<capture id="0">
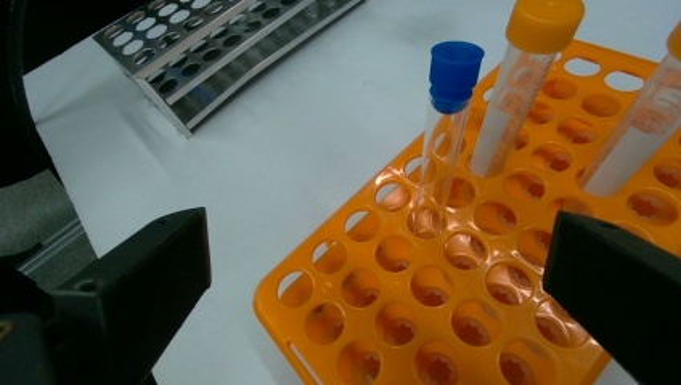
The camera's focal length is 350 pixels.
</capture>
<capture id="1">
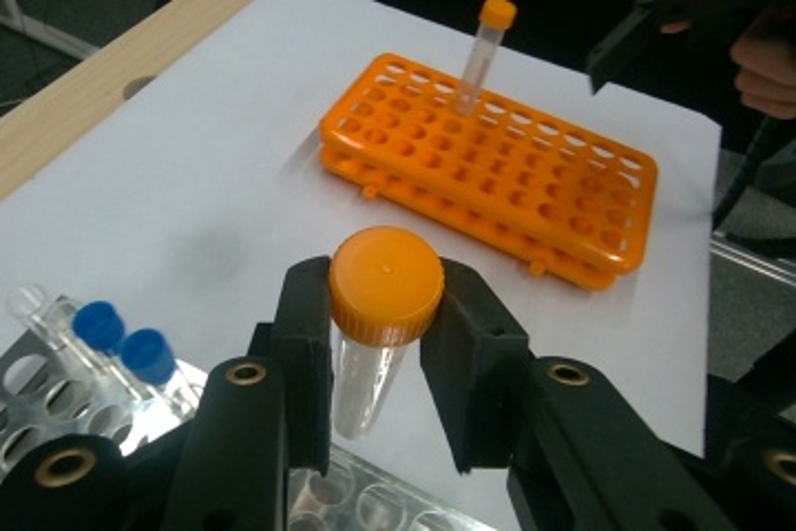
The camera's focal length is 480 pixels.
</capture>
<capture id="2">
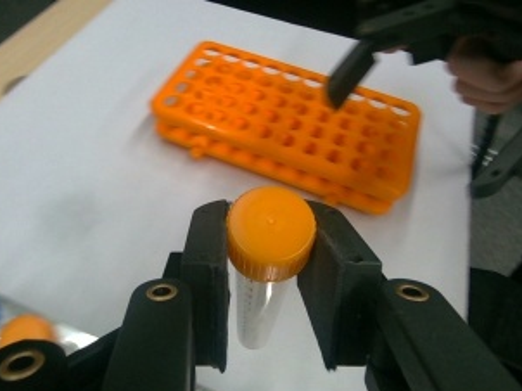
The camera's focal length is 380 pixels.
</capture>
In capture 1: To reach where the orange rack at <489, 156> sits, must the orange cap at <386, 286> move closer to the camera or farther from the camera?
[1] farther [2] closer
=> [1]
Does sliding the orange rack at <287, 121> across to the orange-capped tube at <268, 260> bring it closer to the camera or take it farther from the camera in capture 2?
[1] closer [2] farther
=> [1]
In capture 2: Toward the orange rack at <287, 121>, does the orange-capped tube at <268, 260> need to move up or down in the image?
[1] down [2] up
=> [2]
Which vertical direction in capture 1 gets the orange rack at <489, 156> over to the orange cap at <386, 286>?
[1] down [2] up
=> [1]
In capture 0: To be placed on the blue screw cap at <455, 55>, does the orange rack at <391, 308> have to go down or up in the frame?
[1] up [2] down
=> [1]
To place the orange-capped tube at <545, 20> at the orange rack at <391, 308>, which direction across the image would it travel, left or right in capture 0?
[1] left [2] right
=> [1]
